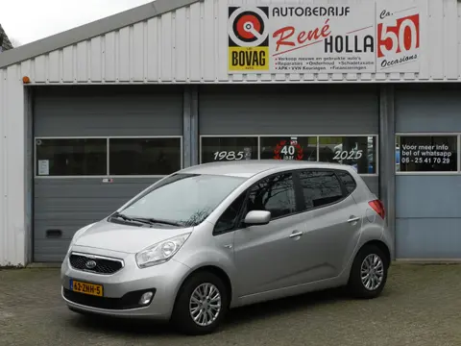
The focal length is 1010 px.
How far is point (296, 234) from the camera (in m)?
10.371
